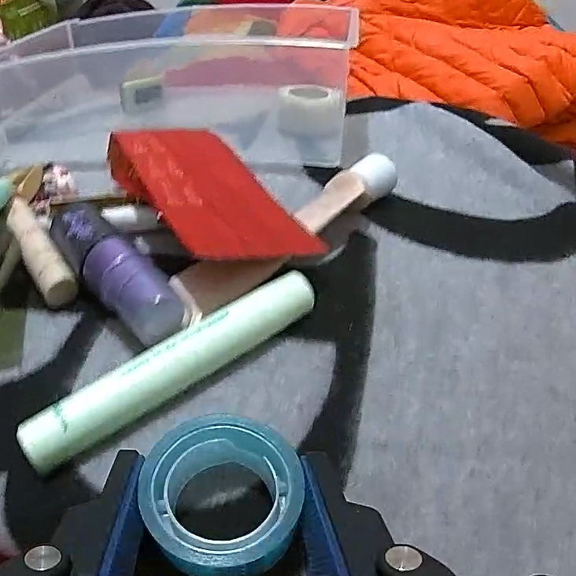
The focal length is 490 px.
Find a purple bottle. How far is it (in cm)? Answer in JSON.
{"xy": [119, 274], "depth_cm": 16.2}
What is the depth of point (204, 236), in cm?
16.4
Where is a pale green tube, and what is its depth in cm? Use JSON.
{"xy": [89, 415], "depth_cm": 13.7}
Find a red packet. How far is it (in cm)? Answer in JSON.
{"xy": [207, 195], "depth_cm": 18.8}
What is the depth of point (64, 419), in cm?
13.5
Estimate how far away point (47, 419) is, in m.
0.135
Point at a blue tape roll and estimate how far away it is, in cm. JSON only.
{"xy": [211, 441], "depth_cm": 11.7}
